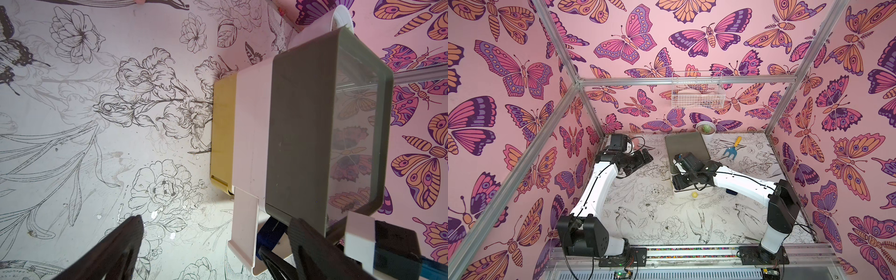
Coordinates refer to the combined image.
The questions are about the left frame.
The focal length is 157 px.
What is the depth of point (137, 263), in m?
0.265
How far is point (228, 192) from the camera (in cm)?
27.5
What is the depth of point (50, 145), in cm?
20.2
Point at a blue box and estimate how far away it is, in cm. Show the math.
Location: (269, 232)
Opposite edges: (258, 231), (275, 244)
Apparent size = sqrt((275 - 258)^2 + (244 - 231)^2) = 21 px
Real size: about 3.0 cm
Depth = focal length * real size / apparent size = 157 * 3.0 / 21 = 22.4 cm
